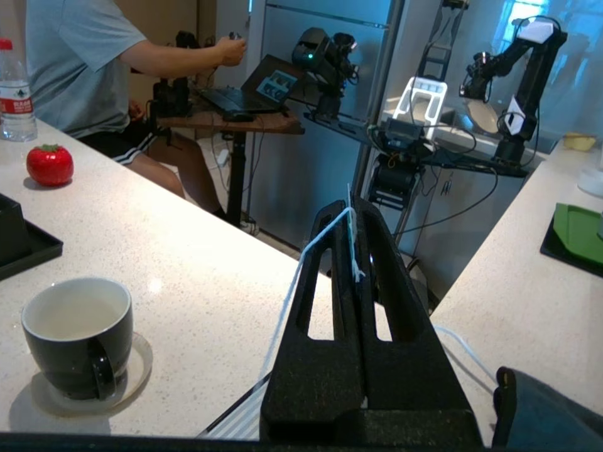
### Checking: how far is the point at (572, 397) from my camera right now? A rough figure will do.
About 19 inches

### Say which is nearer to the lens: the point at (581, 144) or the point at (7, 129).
The point at (7, 129)

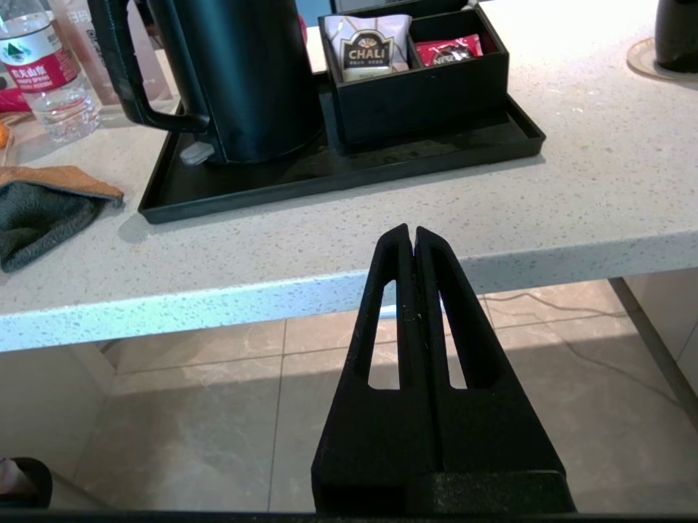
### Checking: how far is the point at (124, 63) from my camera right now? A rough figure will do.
About 15 inches

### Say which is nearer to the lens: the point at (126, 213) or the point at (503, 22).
The point at (126, 213)

